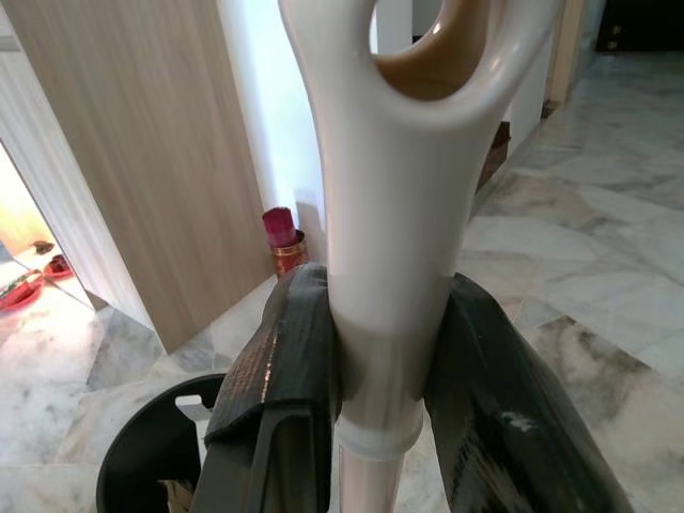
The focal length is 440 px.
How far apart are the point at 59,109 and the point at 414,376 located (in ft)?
3.153

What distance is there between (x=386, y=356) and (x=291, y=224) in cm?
106.9

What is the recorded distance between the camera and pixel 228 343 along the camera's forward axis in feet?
3.832

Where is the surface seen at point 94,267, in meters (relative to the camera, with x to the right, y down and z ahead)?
(-0.647, 0.029, 1.128)

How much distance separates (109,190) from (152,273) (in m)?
0.224

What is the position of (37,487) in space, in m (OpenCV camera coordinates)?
(-0.622, 0.472, 0.889)

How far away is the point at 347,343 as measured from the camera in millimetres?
76

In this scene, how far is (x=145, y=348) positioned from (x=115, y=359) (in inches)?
3.04

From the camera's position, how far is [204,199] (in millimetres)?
1115

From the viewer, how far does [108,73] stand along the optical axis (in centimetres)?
86.1

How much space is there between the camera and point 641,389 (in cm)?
93.0

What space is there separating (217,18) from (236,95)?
0.177 meters

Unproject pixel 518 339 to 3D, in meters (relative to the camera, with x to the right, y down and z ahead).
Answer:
(0.030, 0.014, 0.075)

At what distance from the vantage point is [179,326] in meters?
1.154

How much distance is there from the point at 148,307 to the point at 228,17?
71.7 cm

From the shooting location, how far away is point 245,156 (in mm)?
1188

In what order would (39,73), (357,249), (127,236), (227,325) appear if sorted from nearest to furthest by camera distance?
(357,249)
(39,73)
(127,236)
(227,325)

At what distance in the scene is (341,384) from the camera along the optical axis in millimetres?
83

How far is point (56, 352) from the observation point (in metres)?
1.206

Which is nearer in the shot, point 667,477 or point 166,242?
point 667,477

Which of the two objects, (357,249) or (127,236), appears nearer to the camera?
(357,249)

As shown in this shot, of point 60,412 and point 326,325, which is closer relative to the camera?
point 326,325

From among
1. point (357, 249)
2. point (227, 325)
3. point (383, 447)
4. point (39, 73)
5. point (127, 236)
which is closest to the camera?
point (357, 249)
